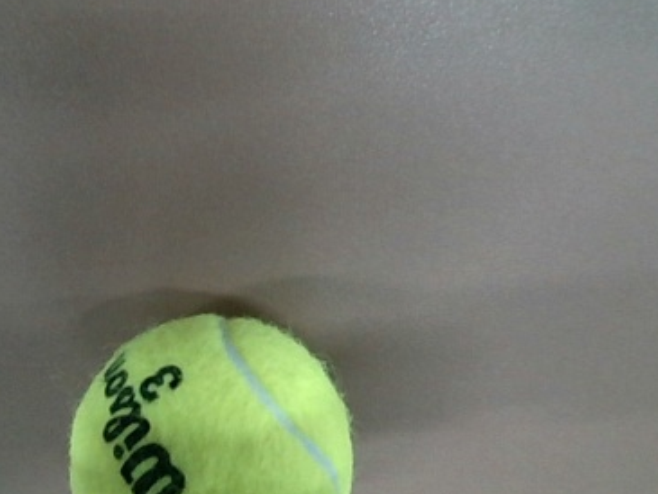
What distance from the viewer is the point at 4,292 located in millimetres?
181

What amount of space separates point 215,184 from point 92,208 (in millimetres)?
33

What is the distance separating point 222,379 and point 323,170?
0.202 feet

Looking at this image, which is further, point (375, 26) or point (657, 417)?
point (657, 417)

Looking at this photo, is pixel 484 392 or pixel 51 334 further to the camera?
pixel 484 392

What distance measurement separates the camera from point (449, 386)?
206 mm

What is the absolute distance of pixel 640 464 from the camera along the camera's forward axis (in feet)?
0.730

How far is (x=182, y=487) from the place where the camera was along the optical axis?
0.451ft

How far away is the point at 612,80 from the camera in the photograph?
181 mm

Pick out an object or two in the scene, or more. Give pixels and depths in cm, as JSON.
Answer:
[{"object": "yellow-green tennis ball", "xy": [211, 460], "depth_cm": 13.9}]

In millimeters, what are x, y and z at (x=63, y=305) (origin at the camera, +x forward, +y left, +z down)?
(184, 73, 16)

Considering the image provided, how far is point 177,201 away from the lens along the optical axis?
0.178 m

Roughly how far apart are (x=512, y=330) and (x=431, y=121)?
6.5 cm

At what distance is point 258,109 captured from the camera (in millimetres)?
173

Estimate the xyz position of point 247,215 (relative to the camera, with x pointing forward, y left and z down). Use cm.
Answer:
(18.2, 2.2, -0.8)

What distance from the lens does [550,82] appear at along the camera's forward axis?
18.0 centimetres

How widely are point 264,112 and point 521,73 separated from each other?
0.064m
